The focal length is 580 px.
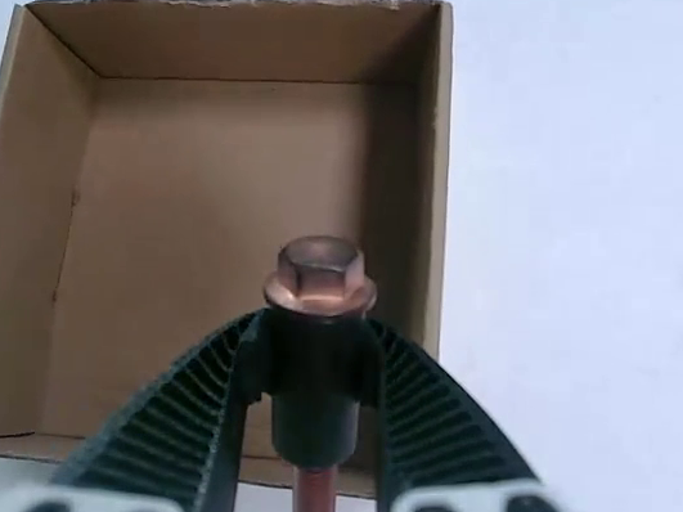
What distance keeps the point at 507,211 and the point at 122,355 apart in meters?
0.160

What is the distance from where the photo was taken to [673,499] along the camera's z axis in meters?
0.197

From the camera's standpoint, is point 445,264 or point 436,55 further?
point 445,264

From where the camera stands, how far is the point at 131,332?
229mm

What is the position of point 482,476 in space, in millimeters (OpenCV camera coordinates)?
(20, 32, 85)

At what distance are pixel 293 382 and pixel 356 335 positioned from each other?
1.8 cm

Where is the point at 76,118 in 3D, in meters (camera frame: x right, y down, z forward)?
(-0.110, -0.057, 0.240)

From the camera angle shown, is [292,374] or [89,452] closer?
[89,452]

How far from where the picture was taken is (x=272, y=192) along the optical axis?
9.28 inches

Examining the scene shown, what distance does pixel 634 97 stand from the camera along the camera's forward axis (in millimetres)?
229

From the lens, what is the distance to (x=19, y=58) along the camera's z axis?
0.671 ft

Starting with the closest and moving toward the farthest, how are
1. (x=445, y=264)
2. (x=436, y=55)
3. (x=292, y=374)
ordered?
1. (x=292, y=374)
2. (x=436, y=55)
3. (x=445, y=264)

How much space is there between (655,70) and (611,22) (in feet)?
0.087

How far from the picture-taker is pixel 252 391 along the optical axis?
0.122 metres

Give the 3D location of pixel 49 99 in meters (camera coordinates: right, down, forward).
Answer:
(-0.112, -0.060, 0.222)

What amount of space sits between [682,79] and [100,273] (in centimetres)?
24.3

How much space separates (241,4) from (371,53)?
0.051 meters

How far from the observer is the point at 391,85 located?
0.239 metres

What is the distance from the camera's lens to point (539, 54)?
237 mm

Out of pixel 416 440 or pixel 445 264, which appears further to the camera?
pixel 445 264

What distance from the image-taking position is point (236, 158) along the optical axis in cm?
24.1

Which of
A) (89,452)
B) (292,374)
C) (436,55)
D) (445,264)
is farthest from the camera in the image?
(445,264)

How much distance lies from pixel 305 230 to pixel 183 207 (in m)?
0.053
